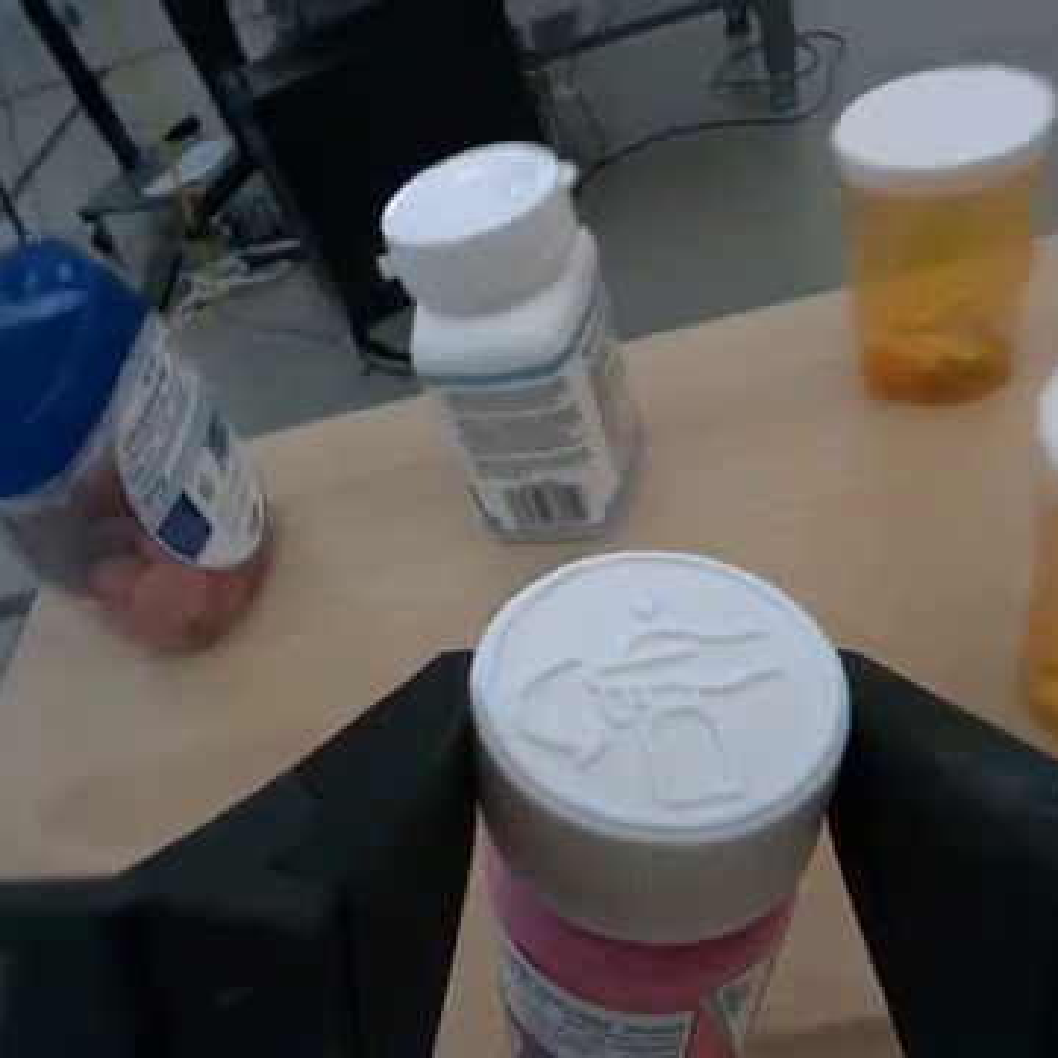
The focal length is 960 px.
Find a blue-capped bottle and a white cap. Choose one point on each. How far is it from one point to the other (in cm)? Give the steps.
Blue-capped bottle: at (98, 445), depth ≈ 20.2 cm
White cap: at (659, 677), depth ≈ 9.4 cm
Difference in the image plane ≈ 11.4 cm
Depth difference = 20.2 - 9.4 = 10.8 cm
Straight-line distance = sqrt(difference in the image plane^2 + depth difference^2) = sqrt(11.4^2 + 10.8^2) = 15.7 cm
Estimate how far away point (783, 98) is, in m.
2.505
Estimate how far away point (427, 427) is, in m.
0.288
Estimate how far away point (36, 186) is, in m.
3.263
